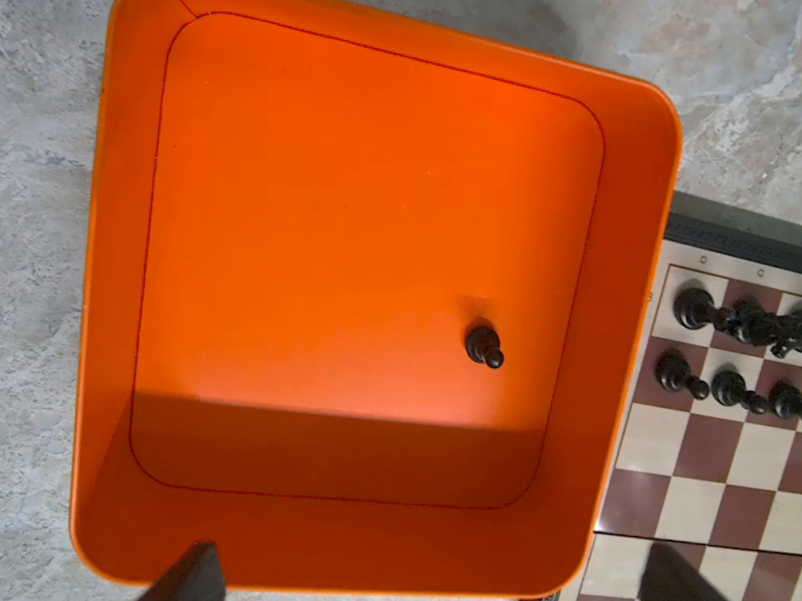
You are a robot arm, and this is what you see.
**Suppose the glossy black pawn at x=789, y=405 was the goal and the gripper had been traveling to the right as the camera sees it. Has it stopped short or overshot?**
Stopped short

**Does hugging the left side of the frame give less or more clearance from the glossy black pawn than hugging the right side?**
More

